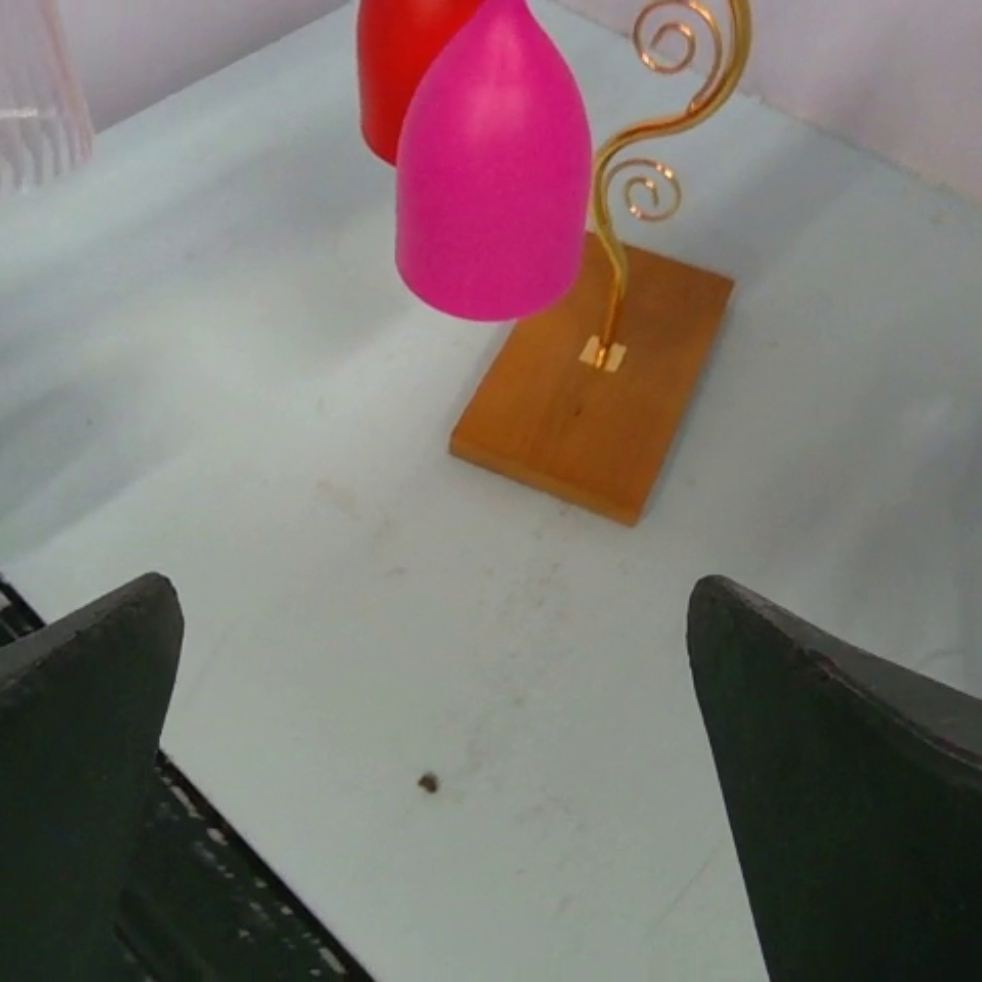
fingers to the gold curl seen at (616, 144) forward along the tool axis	337mm
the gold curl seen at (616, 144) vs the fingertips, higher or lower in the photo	Higher
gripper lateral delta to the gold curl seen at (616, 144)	Right: 93mm
